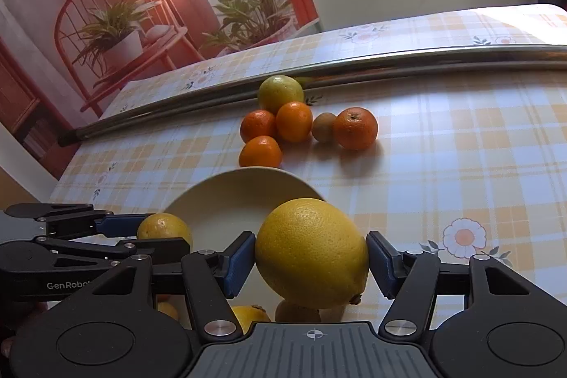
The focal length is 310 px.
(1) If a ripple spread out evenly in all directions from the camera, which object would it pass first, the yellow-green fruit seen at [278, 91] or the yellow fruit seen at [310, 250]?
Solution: The yellow fruit.
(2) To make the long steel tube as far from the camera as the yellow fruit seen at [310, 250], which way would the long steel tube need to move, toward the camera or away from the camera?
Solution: Toward the camera.
